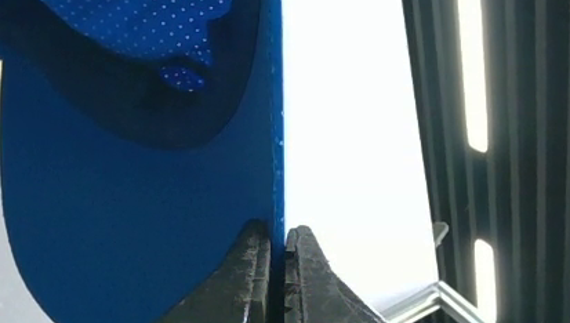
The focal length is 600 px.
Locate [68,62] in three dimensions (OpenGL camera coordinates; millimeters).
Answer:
(-70, 32, -192)

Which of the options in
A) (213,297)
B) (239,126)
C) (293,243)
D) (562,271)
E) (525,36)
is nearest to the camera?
(213,297)

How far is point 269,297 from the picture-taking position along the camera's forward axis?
0.308ft

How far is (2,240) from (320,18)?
20.30 inches

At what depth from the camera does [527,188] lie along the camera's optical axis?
2636 millimetres

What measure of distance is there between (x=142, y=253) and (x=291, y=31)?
26.67 inches

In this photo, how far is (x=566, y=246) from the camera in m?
2.54

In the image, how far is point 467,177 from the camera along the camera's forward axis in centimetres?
302.4

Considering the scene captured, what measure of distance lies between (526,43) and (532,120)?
1.064ft

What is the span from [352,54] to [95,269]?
735 millimetres

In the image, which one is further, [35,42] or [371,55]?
[371,55]

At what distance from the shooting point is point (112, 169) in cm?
19.6

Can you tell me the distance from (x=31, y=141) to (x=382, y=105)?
0.78 metres

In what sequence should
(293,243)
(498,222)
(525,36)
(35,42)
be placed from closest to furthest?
(293,243), (35,42), (525,36), (498,222)

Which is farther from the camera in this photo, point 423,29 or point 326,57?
point 423,29

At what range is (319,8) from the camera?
839 mm

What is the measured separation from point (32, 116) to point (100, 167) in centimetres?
3.7

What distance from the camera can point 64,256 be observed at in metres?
0.20

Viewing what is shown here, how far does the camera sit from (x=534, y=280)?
282.0cm

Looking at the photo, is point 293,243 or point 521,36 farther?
point 521,36

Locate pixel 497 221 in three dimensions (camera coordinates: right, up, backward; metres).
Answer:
(1.040, -0.294, -2.921)

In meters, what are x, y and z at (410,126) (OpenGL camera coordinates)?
(0.206, 0.058, -0.983)

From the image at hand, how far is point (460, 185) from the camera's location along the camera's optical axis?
3.10 m
